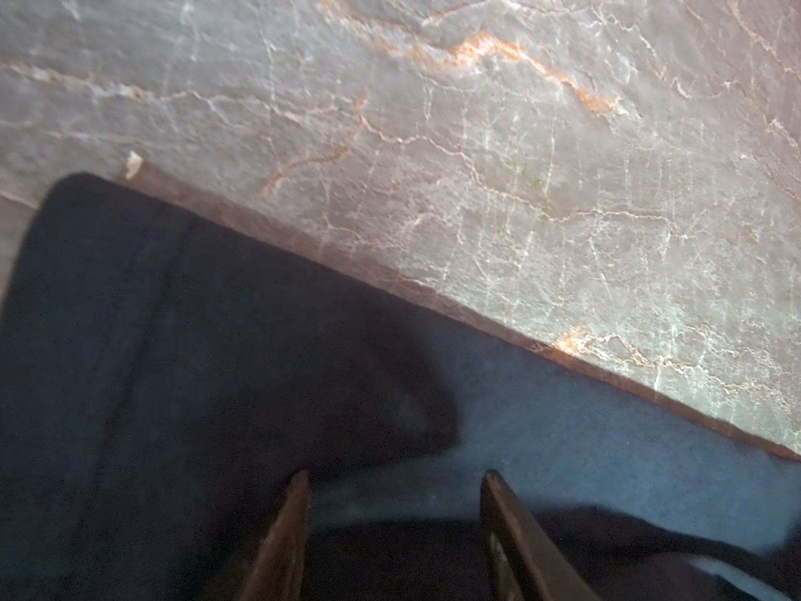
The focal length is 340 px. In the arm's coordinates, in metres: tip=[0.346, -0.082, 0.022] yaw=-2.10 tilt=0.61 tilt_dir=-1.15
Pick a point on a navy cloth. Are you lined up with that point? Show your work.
Navy cloth: at (194, 366)
Where the gripper would land, going straight down: (373, 470)
Offset right in the picture ≈ -0.050 m
Offset up in the picture ≈ 0.034 m
Picture right, in the arm's axes = (cos(yaw), sin(yaw)) = (cos(-2.10), sin(-2.10)) = (-0.505, -0.863)
Picture up, in the arm's axes = (-sin(yaw), cos(yaw)) = (0.863, -0.505)
Move = offset right · picture right + offset up · picture up = -0.050 · (-0.505, -0.863) + 0.034 · (0.863, -0.505) = (0.055, 0.026) m
Target = tip + move = (0.346, -0.082) + (0.055, 0.026) = (0.401, -0.056) m
Distance to move = √(0.055² + 0.026²) = 0.061 m
Lined up (within 0.02 m)? 0.061 ≥ 0.02, so no
